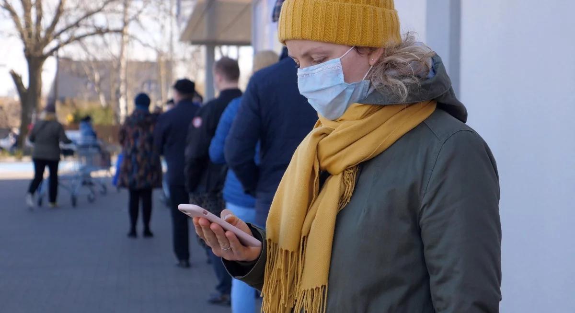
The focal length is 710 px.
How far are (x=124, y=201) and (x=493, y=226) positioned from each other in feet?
40.7

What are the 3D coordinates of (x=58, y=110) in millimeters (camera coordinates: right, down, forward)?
(-16340, -3285, 50656)

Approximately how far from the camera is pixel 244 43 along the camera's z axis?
18359 millimetres

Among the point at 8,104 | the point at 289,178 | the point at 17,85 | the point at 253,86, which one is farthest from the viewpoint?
the point at 8,104

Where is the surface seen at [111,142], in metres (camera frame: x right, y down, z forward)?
(-9.71, -0.79, 39.22)

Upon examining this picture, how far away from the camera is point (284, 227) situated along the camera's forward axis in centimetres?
185

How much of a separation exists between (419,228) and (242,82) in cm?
5041

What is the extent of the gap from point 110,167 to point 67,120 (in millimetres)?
28060

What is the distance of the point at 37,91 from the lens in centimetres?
2878

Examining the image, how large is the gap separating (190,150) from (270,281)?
378 centimetres

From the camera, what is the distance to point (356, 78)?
182 cm

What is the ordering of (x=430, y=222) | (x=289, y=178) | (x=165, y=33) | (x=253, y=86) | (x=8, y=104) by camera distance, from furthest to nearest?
(x=8, y=104) → (x=165, y=33) → (x=253, y=86) → (x=289, y=178) → (x=430, y=222)

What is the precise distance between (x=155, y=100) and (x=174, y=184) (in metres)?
60.0

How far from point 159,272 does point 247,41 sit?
1141 centimetres

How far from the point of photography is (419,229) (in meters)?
1.59

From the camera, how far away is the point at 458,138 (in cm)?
157

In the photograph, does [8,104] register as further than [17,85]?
Yes

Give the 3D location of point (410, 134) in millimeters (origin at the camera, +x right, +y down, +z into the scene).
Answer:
(289, -50, 1660)

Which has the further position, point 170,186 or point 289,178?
point 170,186

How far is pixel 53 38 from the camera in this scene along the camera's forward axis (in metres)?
27.7

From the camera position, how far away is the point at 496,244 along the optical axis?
153 cm

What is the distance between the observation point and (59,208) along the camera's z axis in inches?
478
